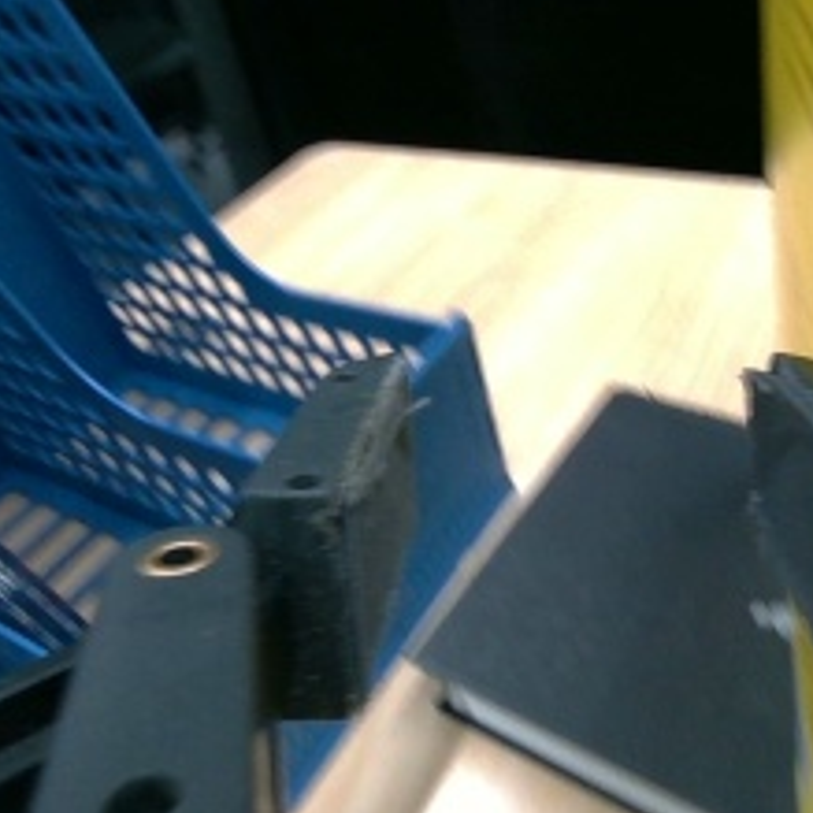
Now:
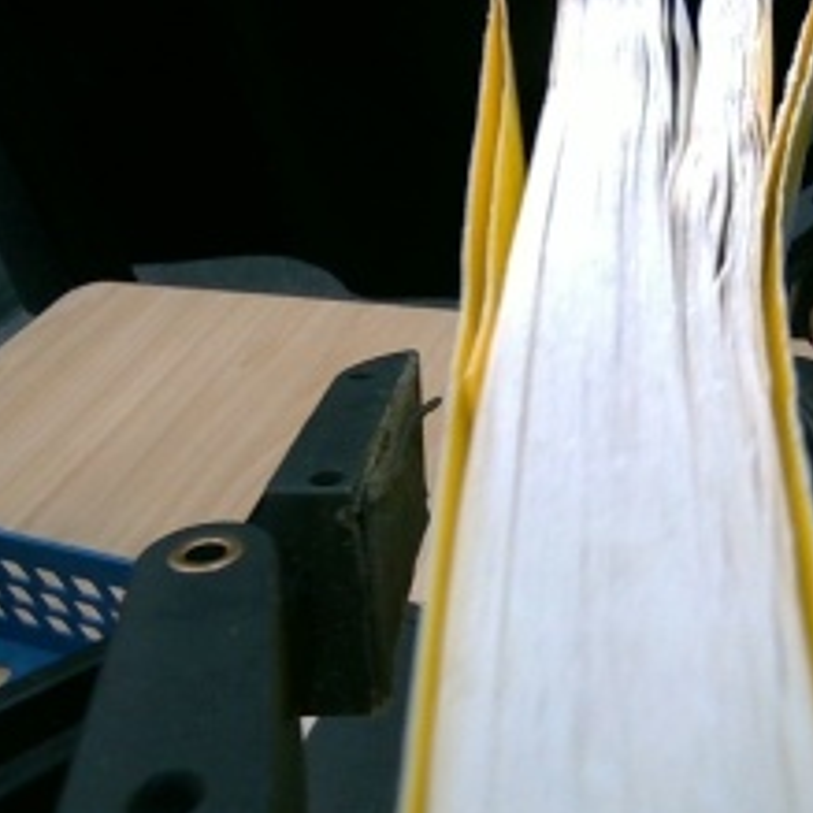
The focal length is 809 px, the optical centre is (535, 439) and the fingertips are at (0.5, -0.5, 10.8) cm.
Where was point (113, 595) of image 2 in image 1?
[401, 352]
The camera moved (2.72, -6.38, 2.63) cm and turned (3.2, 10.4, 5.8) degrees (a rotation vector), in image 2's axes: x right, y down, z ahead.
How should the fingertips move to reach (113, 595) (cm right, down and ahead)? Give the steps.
Match in image 1: (401, 352)
Lens distortion: small
Without the rotation = (401, 352) rotated by (-3.2, -10.4, -5.8) degrees = (238, 417)
Disparity in y = 417 − 595 = -178 px
Pixels from centre = 417 − 439 = -22 px
Depth = (focal length × move down − pixels from centre × move ahead) / disparity = (809 × (-6.38) − (-22) × 2.63) / (-178) = (-5161.42 − (-57.86)) / (-178) = -5103.56 / (-178) = 28.7 cm
Right of the camera = (x − centre x) × depth / focal length = (113 − 535) × 28.7 / 809 = -15.0 cm
Down from the camera = (y − centre y) × depth / focal length = (595 − 439) × 28.7 / 809 = 5.5 cm
From the fingertips = (right, down, depth) − fingertips = (-15.0, 5.5, 28.7) − (0.5, -0.5, 10.8) = (-15.5, 6.0, 17.9) cm
Is that point where the fingertips would close? no
